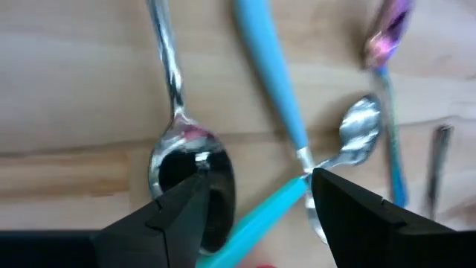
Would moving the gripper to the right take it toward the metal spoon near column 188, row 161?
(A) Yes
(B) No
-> B
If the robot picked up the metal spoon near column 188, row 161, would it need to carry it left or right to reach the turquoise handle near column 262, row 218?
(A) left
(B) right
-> B
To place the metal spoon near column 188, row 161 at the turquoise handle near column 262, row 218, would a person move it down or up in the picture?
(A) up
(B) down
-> B
